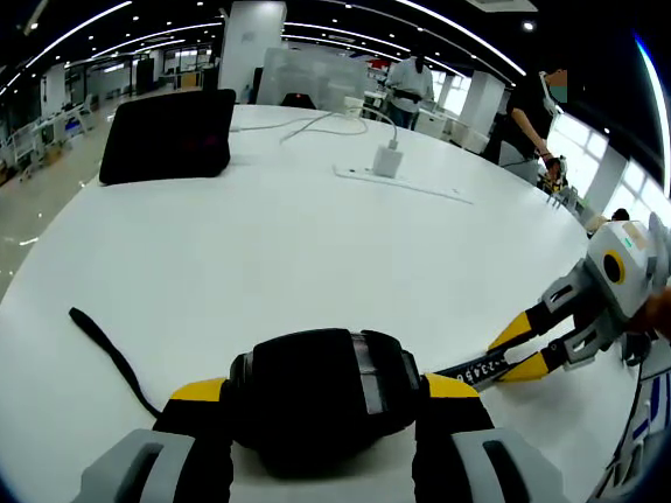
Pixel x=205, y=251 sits 218 millimeters from the camera.
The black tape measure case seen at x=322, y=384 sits 71 millimeters from the camera.
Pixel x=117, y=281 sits 165 millimeters from the camera.
